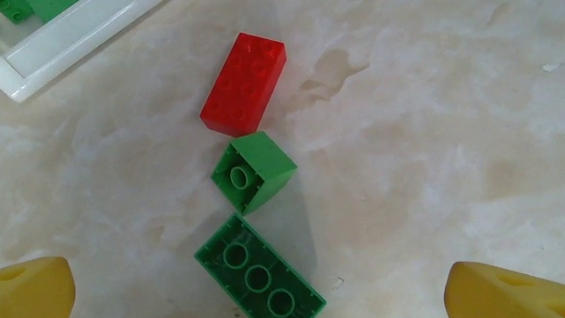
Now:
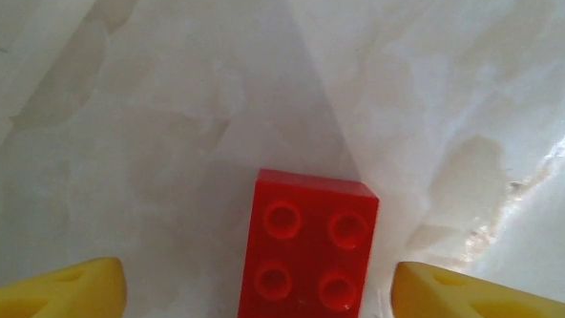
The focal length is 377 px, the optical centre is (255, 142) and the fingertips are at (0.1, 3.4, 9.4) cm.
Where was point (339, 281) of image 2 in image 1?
[260, 65]
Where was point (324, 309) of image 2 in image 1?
[251, 75]
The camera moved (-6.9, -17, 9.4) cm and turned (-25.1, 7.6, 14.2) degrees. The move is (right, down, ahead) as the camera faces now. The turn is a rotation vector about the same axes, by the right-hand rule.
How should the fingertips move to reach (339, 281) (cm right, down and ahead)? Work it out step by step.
Match in image 1: (260, 65)
Lens distortion: small
Without the rotation = (260, 65) rotated by (25.1, -7.6, -14.2) degrees = (157, -130)
Disparity in y = -130 - 281 = -411 px
Pixels from centre = -130 - 142 = -272 px
Depth = (focal length · move down - pixels from centre · move ahead) / disparity = (377 · (-17) - (-272) · 9.4) / (-411) = (-6409 - (-2556.8)) / (-411) = -3852.2 / (-411) = 9.4 cm
Right of the camera = (x - centre x) · depth / focal length = (339 - 255) · 9.4 / 377 = 2.1 cm
Down from the camera = (y - centre y) · depth / focal length = (281 - 142) · 9.4 / 377 = 3.5 cm
From the fingertips = (right, down, depth) - fingertips = (2.1, 3.5, 9.4) - (0.1, 3.4, 9.4) = (2.0, 0.1, 0.0) cm
Would the fingertips close on that exact spot? maybe
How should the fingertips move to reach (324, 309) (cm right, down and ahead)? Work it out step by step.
Match in image 1: (251, 75)
Lens distortion: small
Without the rotation = (251, 75) rotated by (25.1, -7.6, -14.2) degrees = (151, -113)
Disparity in y = -113 - 309 = -422 px
Pixels from centre = -113 - 142 = -255 px
Depth = (focal length · move down - pixels from centre · move ahead) / disparity = (377 · (-17) - (-255) · 9.4) / (-422) = (-6409 - (-2397)) / (-422) = -4012 / (-422) = 9.5 cm
Right of the camera = (x - centre x) · depth / focal length = (324 - 255) · 9.5 / 377 = 1.7 cm
Down from the camera = (y - centre y) · depth / focal length = (309 - 142) · 9.5 / 377 = 4.2 cm
From the fingertips = (right, down, depth) - fingertips = (1.7, 4.2, 9.5) - (0.1, 3.4, 9.4) = (1.6, 0.8, 0.1) cm
Would the fingertips close on that exact spot? yes
